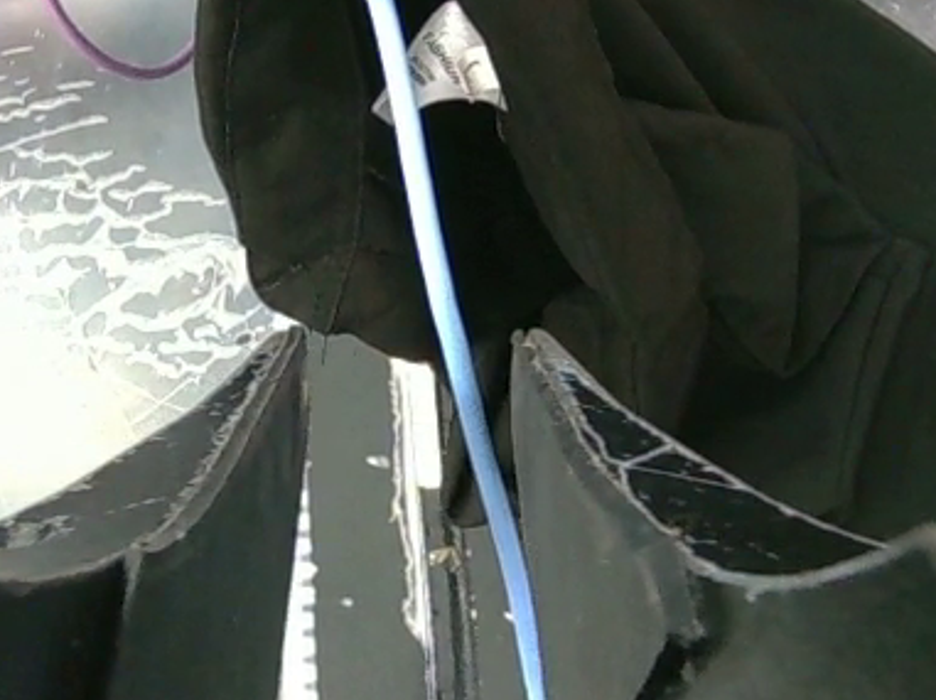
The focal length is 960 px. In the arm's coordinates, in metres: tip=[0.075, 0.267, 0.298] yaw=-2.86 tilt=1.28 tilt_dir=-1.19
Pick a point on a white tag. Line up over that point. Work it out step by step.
White tag: pixel (450, 65)
Where the gripper would land: (614, 528)
Error right in the image ≈ 0.003 m
Error up in the image ≈ 0.062 m
Image right, in the arm's axes = (cos(yaw), sin(yaw)) = (cos(-2.86), sin(-2.86)) = (-0.961, -0.278)
Image up, in the arm's axes = (-sin(yaw), cos(yaw)) = (0.278, -0.961)
Move = error right × image right + error up × image up = 0.003 × (-0.961, -0.278) + 0.062 × (0.278, -0.961) = (0.014, -0.060) m
New position = tip + move = (0.075, 0.267) + (0.014, -0.060) = (0.089, 0.207) m
Length of the move = √(0.014² + (-0.060)²) = 0.062 m
Already lined up (within 0.02 m)? 0.062 ≥ 0.02, so no
